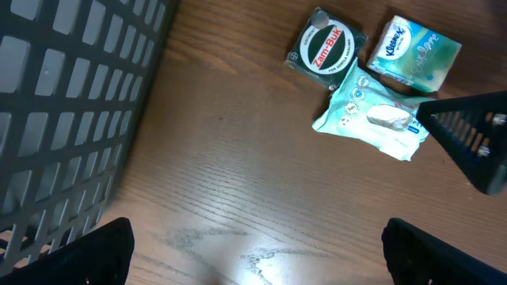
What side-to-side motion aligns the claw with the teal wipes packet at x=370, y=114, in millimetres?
With respect to the gripper tips, the lateral displacement of the teal wipes packet at x=370, y=114 is 122mm right.
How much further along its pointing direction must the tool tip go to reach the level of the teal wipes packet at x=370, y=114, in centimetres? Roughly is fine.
Counting only the direction the gripper points, the teal wipes packet at x=370, y=114 is ahead of the jaw tips by 19cm.
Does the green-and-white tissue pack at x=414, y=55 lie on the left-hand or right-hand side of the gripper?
Measured against the claw, the green-and-white tissue pack at x=414, y=55 lies right.
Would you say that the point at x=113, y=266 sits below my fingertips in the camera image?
Yes.
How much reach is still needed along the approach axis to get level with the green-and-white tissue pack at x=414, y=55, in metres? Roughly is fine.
Along the tool axis, the green-and-white tissue pack at x=414, y=55 sits beyond the tool tip by 0.20m.
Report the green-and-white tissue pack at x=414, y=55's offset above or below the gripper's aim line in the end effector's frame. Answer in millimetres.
The up/down offset of the green-and-white tissue pack at x=414, y=55 from the tool axis, in the gripper frame, is 39mm up.
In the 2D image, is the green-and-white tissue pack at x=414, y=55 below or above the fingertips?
The green-and-white tissue pack at x=414, y=55 appears above the fingertips in the 2D image.
